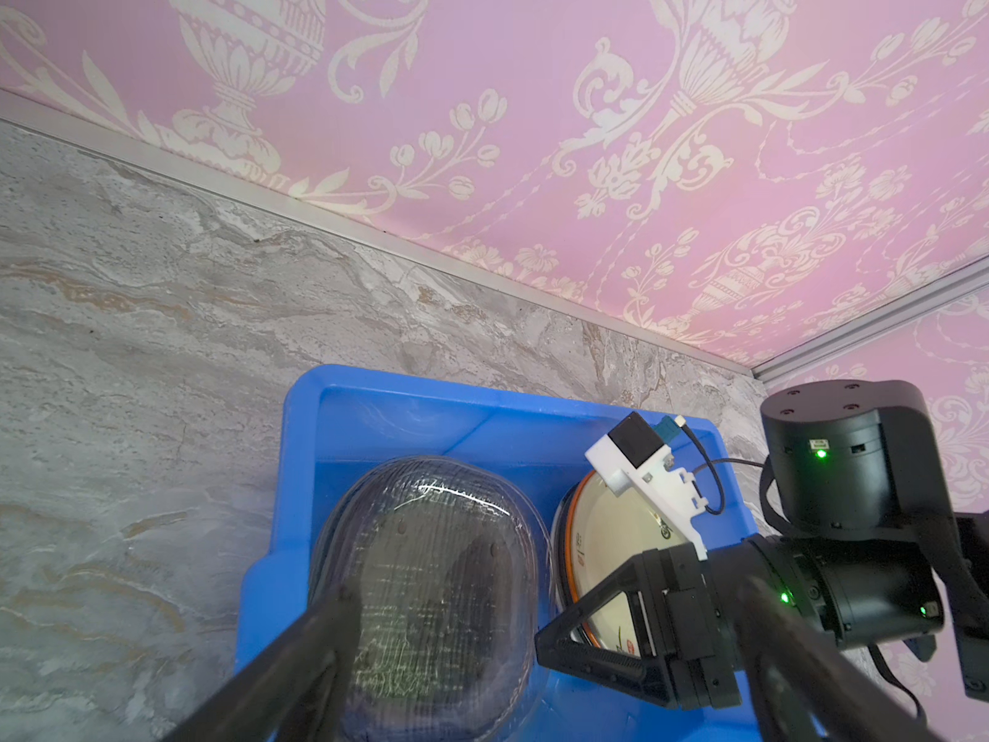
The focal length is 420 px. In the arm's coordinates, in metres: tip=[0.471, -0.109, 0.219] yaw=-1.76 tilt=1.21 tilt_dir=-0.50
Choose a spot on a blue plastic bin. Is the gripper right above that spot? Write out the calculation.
Blue plastic bin: pixel (361, 418)
Where the gripper would land: (313, 650)
Gap right in the image ~ -0.022 m, ignoring height (the point only appears right of the landing spot because of the viewpoint)
Gap up in the image ~ 0.095 m
Image right, in the arm's axes = (cos(yaw), sin(yaw)) = (cos(-1.76), sin(-1.76)) = (-0.188, -0.982)
Image up, in the arm's axes = (-sin(yaw), cos(yaw)) = (0.982, -0.188)
Move = gap right * image right + gap up * image up = -0.022 * (-0.188, -0.982) + 0.095 * (0.982, -0.188) = (0.097, 0.004) m
Target = tip + move = (0.471, -0.109) + (0.097, 0.004) = (0.568, -0.105) m
Length of the move = sqrt(0.097**2 + 0.004**2) = 0.097 m
Lined up (within 0.02 m)? 0.097 >= 0.02, so no
